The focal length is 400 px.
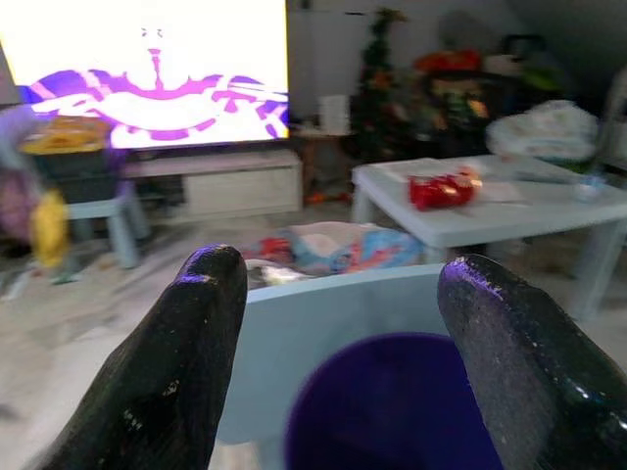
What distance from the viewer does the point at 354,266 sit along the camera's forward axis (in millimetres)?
1219

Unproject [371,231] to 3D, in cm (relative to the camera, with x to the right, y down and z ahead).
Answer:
(17.8, 0.5, 127.6)

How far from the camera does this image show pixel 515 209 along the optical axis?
1087 mm

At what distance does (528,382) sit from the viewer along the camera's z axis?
6.4cm

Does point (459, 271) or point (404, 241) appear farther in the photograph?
point (404, 241)

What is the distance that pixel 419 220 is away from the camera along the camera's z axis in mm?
1019

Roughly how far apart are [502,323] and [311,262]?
1.317 m

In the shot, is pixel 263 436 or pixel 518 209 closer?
pixel 263 436

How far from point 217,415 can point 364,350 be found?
0.394 meters

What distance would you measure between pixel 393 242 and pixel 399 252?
111 mm

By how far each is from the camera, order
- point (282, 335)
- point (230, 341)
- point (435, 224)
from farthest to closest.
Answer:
point (435, 224) → point (282, 335) → point (230, 341)

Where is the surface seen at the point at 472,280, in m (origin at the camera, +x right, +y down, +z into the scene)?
(0.034, 0.011, 0.086)

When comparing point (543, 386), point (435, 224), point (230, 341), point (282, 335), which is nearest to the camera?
point (543, 386)

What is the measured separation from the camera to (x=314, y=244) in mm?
1426

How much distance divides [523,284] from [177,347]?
6.4cm

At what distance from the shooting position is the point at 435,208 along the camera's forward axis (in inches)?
42.31

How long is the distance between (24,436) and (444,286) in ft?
4.085

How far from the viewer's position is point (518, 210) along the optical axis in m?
1.082

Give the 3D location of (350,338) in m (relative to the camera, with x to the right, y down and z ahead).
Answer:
(0.043, 0.136, 0.499)

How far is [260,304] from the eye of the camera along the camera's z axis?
45.2 cm

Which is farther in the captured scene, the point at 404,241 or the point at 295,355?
the point at 404,241

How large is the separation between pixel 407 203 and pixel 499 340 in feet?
3.480

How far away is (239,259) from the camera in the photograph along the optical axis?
10.3cm
